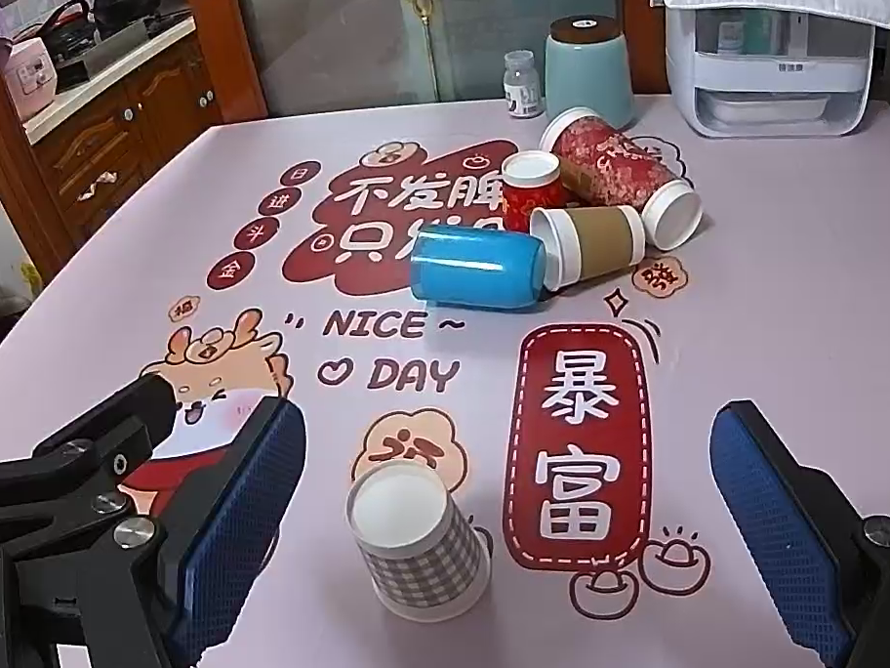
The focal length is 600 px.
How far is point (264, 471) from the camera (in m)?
0.097
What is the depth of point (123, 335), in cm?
53.0
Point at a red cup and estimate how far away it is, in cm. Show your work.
Location: (532, 177)
Endpoints: (501, 192), (567, 189)
Apparent size = √((567 − 501)² + (192 − 189)²) = 66 px
True size ≈ 6.0 cm
Distance from the camera = focal length × true size ÷ apparent size = 600 × 6.0 ÷ 66 = 54.5 cm
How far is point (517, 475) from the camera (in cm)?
37.8
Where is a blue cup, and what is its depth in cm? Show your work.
Location: (494, 269)
Endpoints: (409, 261), (544, 273)
Apparent size = √((544 − 409)² + (273 − 261)²) = 136 px
True size ≈ 11.1 cm
Distance from the camera = focal length × true size ÷ apparent size = 600 × 11.1 ÷ 136 = 49.0 cm
